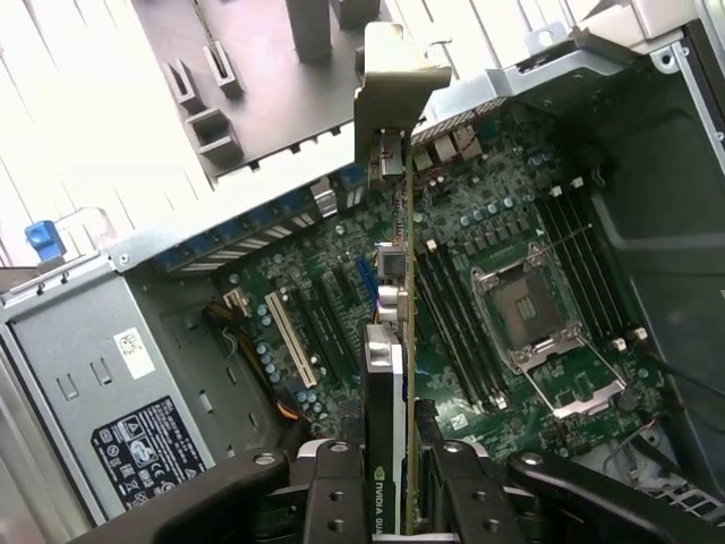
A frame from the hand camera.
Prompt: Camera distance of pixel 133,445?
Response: About 24.3 cm from the camera.

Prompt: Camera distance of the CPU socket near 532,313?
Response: About 39.3 cm from the camera.

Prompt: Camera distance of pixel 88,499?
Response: About 24.1 cm from the camera.

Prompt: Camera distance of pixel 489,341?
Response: About 39.4 cm from the camera.

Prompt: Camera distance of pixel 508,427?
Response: About 39.8 cm from the camera.

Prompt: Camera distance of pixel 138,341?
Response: About 24.1 cm from the camera.

